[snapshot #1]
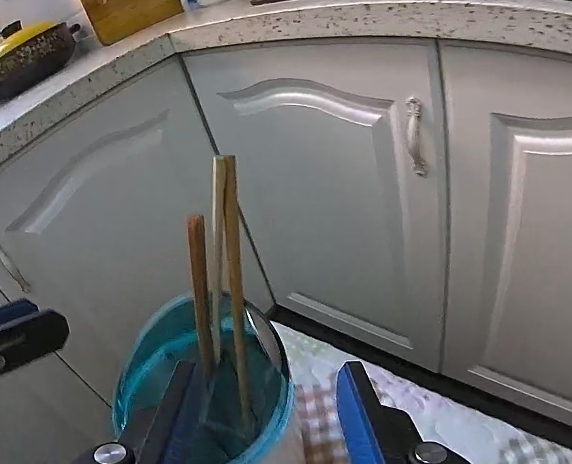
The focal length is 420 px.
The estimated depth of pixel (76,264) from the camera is 0.627 metres.
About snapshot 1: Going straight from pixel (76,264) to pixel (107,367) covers 0.224 metres.
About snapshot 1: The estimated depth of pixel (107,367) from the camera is 0.717 metres.
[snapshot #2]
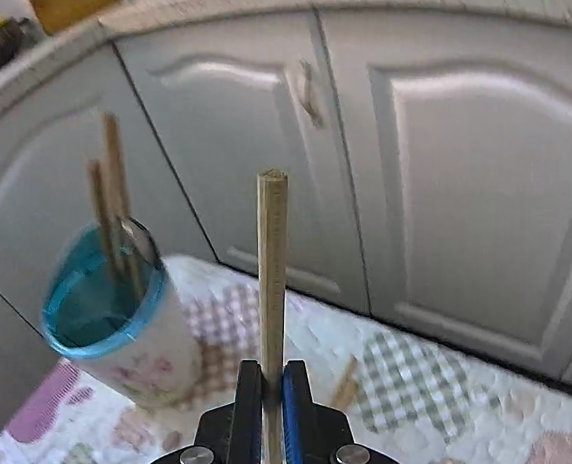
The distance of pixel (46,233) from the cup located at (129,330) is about 0.549 metres.
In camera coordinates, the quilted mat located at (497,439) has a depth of 0.269 metres.
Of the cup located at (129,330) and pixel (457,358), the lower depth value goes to the cup located at (129,330).
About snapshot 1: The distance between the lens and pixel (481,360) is 0.698 metres.
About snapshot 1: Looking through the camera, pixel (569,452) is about 0.241 metres away.
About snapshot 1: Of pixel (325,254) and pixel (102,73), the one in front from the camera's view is pixel (102,73).
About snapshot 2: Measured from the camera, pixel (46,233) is 0.709 metres away.
